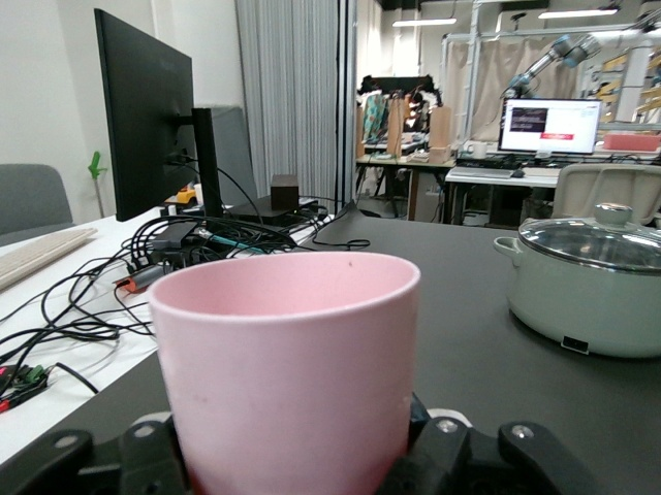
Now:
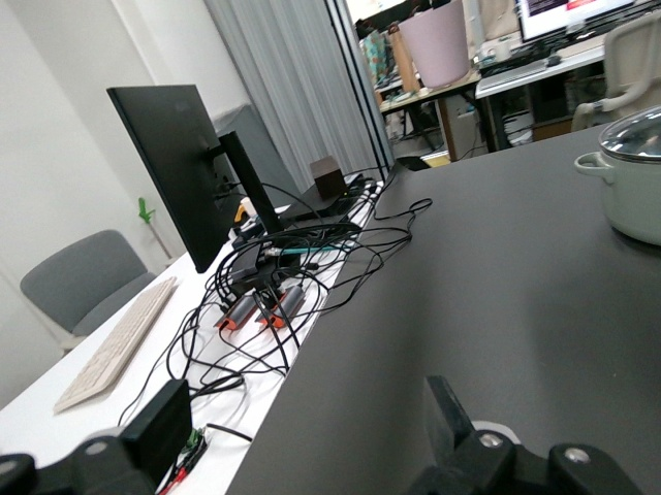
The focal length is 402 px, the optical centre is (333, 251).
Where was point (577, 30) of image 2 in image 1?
[544, 157]
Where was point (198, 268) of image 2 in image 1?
[119, 215]
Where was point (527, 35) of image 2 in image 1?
[503, 145]
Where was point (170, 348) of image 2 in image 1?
[57, 289]
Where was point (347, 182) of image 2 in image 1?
[301, 202]
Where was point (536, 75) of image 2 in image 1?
[500, 180]
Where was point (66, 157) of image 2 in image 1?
[35, 82]
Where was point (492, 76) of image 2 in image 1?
[464, 167]
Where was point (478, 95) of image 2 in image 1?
[447, 178]
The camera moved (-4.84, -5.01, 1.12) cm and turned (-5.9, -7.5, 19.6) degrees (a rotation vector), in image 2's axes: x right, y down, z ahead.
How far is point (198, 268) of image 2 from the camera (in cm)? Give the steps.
In image 1: (119, 215)
Lens distortion: small
With the camera's turn undone = (119, 215) rotated by (5.9, 7.5, -19.6) degrees = (174, 239)
Shift in y = 239 - 268 = -29 px
Pixels from centre = 239 - 251 = -12 px
Depth = (focal length × move down - pixels from centre × move ahead) / shift = (402 × (-5.01) - (-12) × 1.12) / (-29) = (-2014.02 - (-13.44)) / (-29) = -2000.58 / (-29) = 69.0 cm
